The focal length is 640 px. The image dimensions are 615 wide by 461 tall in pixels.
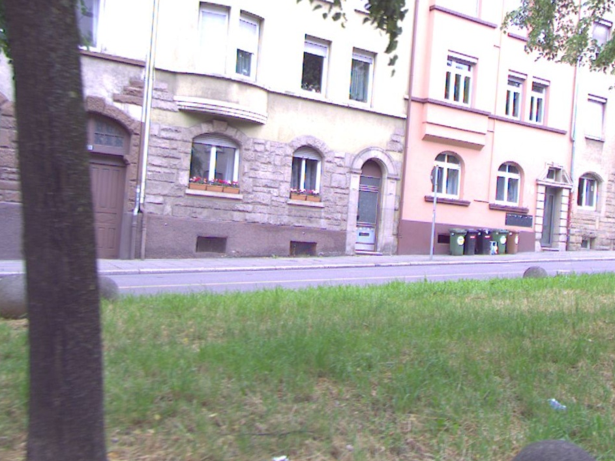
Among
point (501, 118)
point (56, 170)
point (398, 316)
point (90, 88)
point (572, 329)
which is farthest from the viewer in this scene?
point (501, 118)

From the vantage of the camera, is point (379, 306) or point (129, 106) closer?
point (379, 306)

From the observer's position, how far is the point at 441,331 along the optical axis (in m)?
6.16

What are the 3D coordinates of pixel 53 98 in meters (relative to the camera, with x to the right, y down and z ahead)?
(-1.08, -0.54, 2.75)

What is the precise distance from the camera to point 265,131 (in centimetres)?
1979

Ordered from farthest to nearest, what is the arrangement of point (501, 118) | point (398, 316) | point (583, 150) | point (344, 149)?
point (583, 150) → point (501, 118) → point (344, 149) → point (398, 316)

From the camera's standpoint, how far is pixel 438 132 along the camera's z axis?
75.5 feet

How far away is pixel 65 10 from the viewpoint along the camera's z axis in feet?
8.93

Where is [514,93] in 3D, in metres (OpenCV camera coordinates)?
(8.29, -5.27, 25.42)

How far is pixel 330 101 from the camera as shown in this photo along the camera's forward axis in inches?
822

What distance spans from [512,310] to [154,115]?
43.6ft

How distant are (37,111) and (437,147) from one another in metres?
21.8

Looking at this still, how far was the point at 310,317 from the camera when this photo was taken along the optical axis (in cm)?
659

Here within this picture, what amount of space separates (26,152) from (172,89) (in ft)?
52.8

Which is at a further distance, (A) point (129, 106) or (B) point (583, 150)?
(B) point (583, 150)

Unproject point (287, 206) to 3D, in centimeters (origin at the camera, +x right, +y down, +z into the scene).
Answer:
(-62, -73, 2027)

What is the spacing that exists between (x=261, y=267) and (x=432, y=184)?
1031cm

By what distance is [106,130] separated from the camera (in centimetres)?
1762

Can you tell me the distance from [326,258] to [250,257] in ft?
7.21

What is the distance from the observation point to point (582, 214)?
2742 centimetres

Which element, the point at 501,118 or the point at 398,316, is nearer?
the point at 398,316

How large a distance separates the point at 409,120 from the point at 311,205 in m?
4.93

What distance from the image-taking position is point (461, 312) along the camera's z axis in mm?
6879
